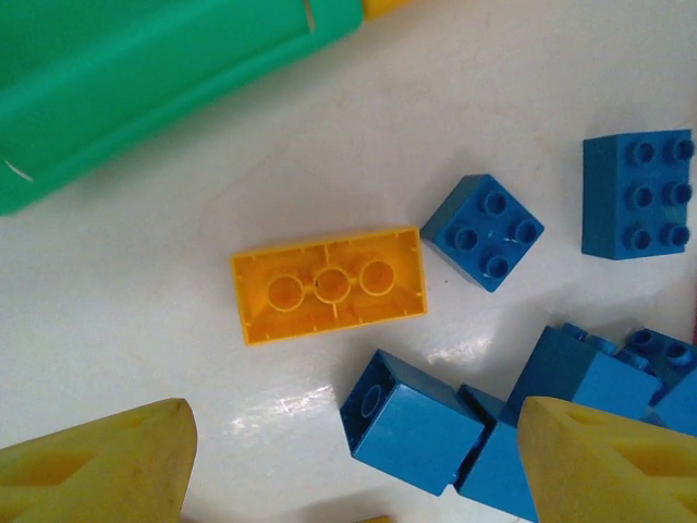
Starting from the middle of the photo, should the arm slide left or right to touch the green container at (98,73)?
Left.
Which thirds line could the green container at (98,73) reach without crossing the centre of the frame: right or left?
Left.
